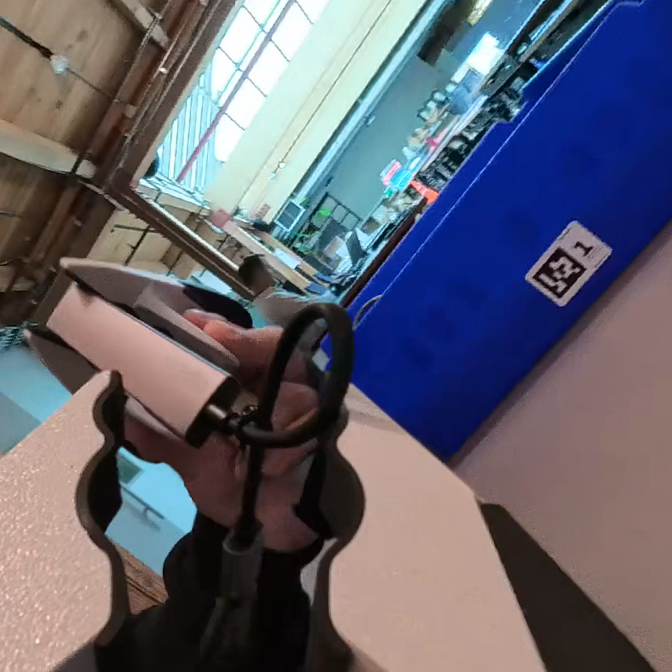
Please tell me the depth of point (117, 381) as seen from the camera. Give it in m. 0.120 m
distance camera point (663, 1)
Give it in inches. 14.9 in
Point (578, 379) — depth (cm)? 33.6 cm
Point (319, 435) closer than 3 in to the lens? no
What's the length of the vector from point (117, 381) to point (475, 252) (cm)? 29.2 cm
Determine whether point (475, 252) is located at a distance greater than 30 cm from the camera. yes
